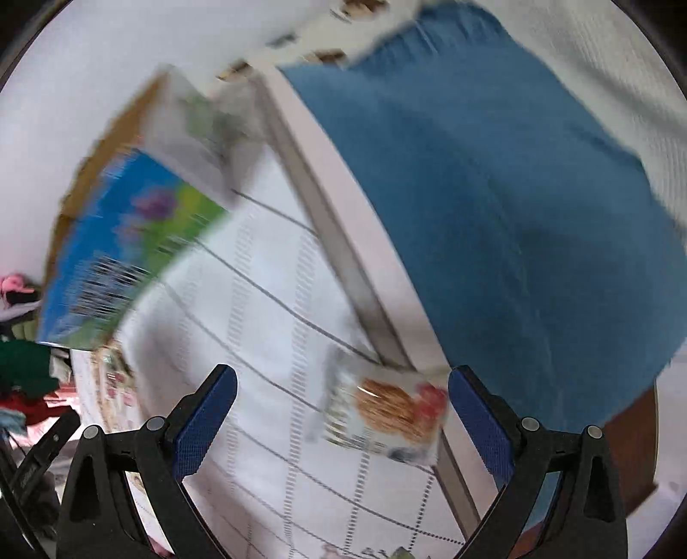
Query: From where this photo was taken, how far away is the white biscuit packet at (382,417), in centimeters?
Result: Depth: 16.4cm.
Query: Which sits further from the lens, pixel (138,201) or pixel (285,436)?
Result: It's pixel (285,436).
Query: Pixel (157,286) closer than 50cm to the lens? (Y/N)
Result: Y.
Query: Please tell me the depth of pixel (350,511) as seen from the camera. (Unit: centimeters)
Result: Estimated at 17.1cm.
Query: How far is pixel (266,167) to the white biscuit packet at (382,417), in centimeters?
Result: About 23.4cm, straight-line.
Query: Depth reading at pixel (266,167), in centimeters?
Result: About 22.7cm from the camera.
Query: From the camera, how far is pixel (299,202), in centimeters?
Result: The depth is 21.0cm.
